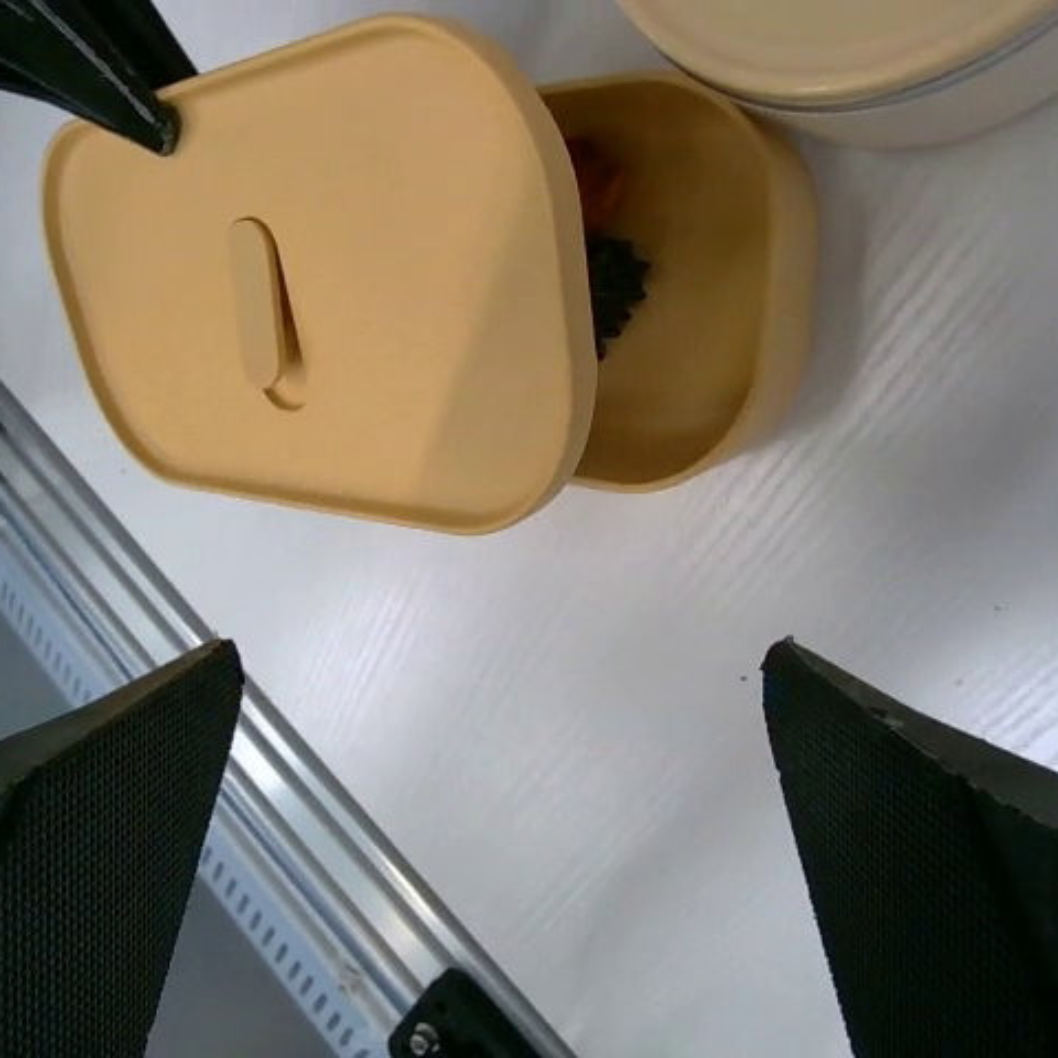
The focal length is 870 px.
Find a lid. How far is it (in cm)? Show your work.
Pixel: (329, 309)
Edges: (258, 58), (413, 522)
Size in the image = sqrt((413 - 258)**2 + (522 - 58)**2) = 489 px
Actual size ~ 10.3 cm
Distance = focal length * actual size / size in the image = 870 * 10.3 / 489 = 18.3 cm
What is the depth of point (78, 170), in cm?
23.4
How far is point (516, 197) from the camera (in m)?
0.155
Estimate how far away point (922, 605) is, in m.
0.231
